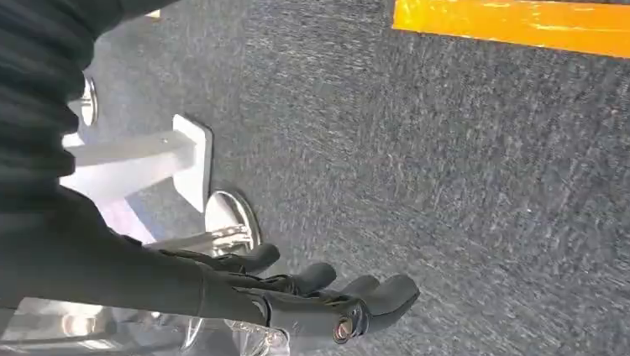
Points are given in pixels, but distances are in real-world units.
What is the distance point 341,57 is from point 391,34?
5.16 inches

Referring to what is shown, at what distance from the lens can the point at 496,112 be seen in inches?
22.25

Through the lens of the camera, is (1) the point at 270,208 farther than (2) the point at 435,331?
Yes

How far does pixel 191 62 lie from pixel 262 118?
0.46 m

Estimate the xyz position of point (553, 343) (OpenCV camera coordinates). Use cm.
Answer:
(36.6, 25.4, 53.9)

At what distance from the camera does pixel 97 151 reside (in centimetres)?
119.3

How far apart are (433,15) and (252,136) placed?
2.025 ft

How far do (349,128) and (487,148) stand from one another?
11.87 inches

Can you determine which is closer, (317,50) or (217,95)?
(317,50)

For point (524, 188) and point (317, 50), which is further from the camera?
point (317, 50)

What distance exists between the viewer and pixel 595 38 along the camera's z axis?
46.7 cm

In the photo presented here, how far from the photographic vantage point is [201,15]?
1200 mm

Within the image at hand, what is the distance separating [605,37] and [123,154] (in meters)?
1.25

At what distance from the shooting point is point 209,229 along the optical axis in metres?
1.33

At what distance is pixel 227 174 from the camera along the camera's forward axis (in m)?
1.22

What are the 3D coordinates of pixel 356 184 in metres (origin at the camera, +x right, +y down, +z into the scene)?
(0.091, 0.014, 0.799)

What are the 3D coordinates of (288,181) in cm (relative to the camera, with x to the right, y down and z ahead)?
(-7.1, 1.1, 97.9)

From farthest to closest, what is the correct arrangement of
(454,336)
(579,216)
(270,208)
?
(270,208) > (454,336) > (579,216)

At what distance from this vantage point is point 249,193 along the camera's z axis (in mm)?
1129

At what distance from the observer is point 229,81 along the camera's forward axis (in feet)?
3.70

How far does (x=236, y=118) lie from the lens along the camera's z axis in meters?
1.12

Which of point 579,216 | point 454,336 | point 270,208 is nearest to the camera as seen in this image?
point 579,216

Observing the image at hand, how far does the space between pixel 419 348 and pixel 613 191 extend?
1.488 ft
